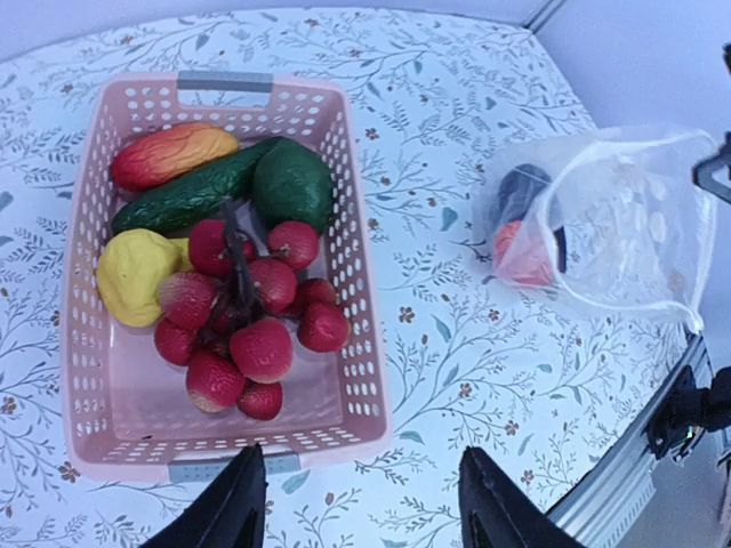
From the camera's viewpoint, the closer of the point at (203, 186) and the yellow toy pepper located at (131, 274) is the yellow toy pepper located at (131, 274).
From the camera's viewpoint, the closer of the point at (111, 45) and the point at (128, 497) is the point at (128, 497).
From the camera's viewpoint, the closer of the point at (198, 268) and the point at (211, 472) is the point at (211, 472).
